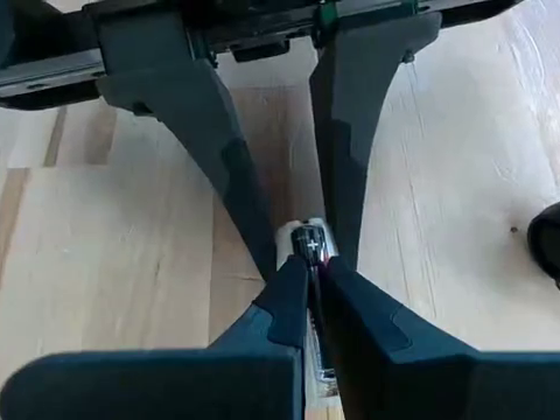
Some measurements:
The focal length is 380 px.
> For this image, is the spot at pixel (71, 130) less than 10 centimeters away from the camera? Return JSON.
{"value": false}
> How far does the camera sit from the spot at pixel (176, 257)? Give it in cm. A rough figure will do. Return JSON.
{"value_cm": 14}
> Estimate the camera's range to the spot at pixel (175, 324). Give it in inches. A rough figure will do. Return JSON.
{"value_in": 5}
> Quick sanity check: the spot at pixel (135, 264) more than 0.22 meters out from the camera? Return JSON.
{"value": false}
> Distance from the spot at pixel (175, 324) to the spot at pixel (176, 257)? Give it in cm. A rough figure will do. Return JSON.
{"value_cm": 2}
